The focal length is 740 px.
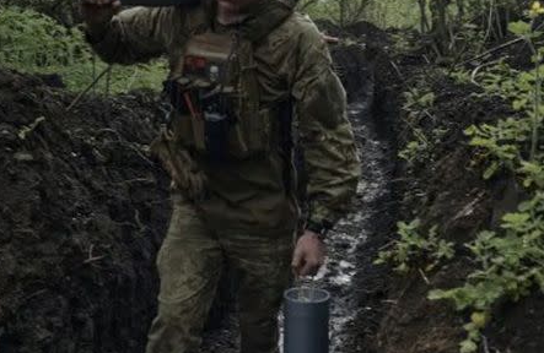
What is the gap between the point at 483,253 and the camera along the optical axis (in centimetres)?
306

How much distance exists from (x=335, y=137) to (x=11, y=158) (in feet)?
5.94

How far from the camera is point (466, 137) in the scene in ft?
16.8

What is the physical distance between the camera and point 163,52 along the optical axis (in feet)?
11.9

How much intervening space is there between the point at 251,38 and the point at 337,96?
46 cm

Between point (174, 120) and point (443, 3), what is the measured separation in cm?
677

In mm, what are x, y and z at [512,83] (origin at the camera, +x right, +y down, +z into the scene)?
(1490, -572, 4629)

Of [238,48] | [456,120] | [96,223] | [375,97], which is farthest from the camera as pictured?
[375,97]

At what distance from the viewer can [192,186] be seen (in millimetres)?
3451

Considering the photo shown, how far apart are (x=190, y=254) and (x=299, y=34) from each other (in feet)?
3.70

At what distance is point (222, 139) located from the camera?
3337 millimetres

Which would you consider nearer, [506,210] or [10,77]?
[506,210]

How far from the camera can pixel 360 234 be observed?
792 cm

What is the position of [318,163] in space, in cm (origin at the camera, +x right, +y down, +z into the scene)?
(21, -6, 337)

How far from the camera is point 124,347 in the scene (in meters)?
4.24

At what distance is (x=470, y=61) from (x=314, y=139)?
19.8 ft

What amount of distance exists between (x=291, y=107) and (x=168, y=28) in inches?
27.0

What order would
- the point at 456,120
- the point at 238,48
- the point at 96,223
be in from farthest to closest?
the point at 456,120
the point at 96,223
the point at 238,48

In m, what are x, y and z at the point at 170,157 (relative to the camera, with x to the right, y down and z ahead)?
(-0.49, -0.09, 3.56)

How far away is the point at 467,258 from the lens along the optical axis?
11.2ft

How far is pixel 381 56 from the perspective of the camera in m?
15.7

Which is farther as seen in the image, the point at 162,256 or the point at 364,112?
the point at 364,112

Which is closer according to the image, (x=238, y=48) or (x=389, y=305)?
(x=238, y=48)
